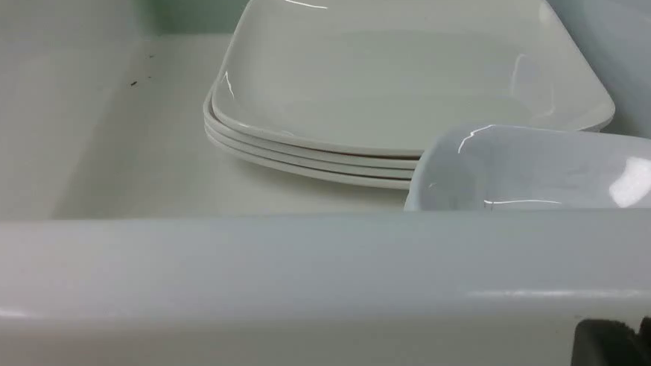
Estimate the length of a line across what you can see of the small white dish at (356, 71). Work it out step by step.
Physical size ≈ 23.3 cm
Edge pixels: (220, 72), (593, 73)
Apparent size = √((593 − 220)² + (73 − 72)²) = 373 px
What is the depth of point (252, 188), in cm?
39.7
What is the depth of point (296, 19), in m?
0.508
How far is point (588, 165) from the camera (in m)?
0.297
